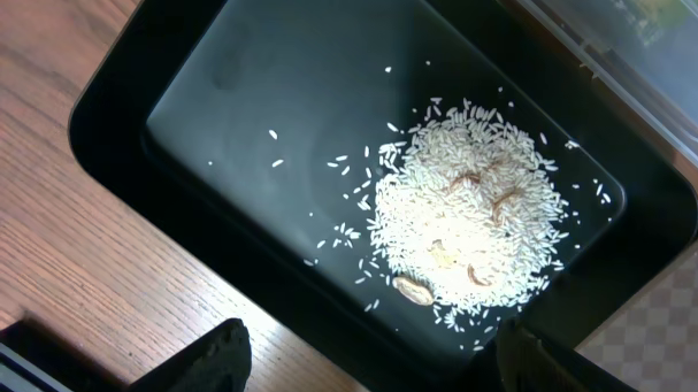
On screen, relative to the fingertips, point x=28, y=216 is higher.
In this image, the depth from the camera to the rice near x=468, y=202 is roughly 0.21 m.
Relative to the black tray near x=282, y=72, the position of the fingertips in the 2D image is lower.
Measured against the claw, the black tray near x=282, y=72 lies left.
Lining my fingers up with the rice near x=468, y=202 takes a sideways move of 0.06 m right.
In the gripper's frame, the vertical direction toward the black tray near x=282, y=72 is up.
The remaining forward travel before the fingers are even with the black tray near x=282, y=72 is 0.15 m.
